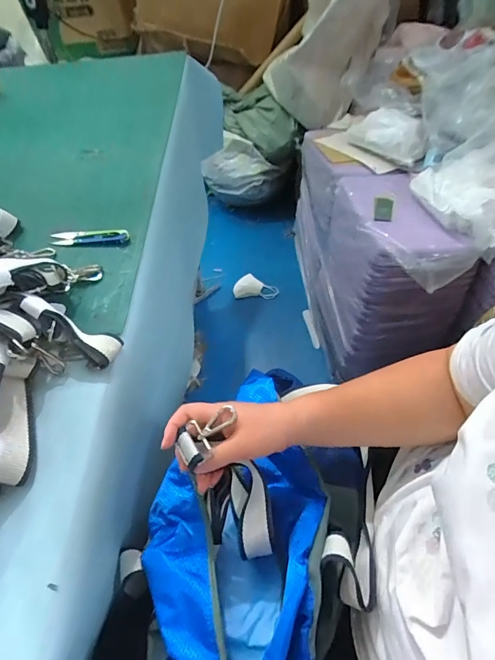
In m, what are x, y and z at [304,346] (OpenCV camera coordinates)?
(0.193, 0.055, 1.316)

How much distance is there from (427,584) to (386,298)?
697mm

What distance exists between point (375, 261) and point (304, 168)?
514 millimetres

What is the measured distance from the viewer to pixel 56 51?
4.578ft

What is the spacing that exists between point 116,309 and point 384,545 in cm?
39.5

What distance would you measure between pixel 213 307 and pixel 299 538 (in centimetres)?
100.2

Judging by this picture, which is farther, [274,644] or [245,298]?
[245,298]

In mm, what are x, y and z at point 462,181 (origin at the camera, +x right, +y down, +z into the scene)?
(481, -334, 874)

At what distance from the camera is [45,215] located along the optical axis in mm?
597

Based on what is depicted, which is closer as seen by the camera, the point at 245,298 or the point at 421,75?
the point at 421,75

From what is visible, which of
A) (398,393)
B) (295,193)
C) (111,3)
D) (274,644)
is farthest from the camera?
(295,193)

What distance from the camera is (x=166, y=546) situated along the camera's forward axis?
40.5 centimetres

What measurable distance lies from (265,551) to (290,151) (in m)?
1.39

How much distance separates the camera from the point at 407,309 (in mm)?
967

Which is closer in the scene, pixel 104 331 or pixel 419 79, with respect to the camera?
pixel 104 331

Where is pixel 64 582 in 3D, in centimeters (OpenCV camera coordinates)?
(-14.9, 20.6, 31.6)

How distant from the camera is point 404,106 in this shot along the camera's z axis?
106.7 centimetres

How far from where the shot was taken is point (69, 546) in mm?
335

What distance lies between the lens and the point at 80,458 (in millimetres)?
375

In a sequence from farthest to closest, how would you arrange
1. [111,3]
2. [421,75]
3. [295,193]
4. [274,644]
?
[295,193]
[111,3]
[421,75]
[274,644]

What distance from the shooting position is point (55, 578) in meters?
0.31

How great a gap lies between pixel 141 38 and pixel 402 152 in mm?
1038

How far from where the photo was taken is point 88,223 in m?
0.57
